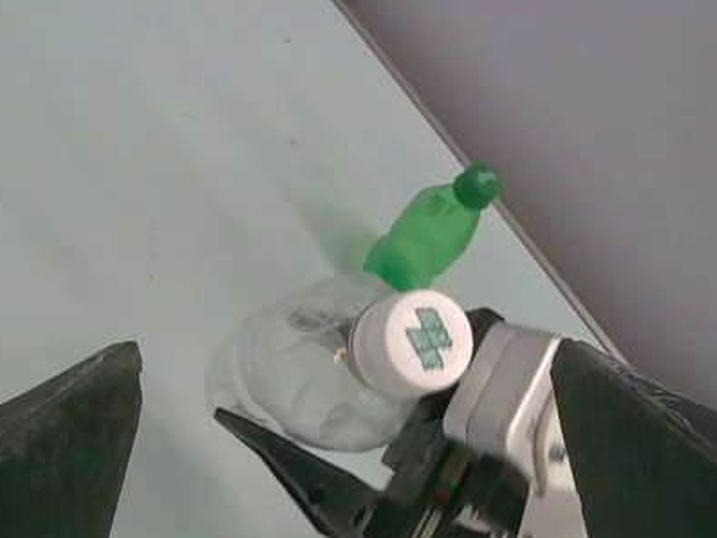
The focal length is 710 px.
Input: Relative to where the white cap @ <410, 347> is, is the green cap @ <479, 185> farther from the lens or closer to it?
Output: Farther
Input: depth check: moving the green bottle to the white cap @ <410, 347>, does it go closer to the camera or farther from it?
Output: Closer
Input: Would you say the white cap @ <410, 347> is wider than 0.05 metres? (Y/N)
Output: N
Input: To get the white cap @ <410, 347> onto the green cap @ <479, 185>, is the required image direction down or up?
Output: Up
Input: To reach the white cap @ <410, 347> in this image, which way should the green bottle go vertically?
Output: Down
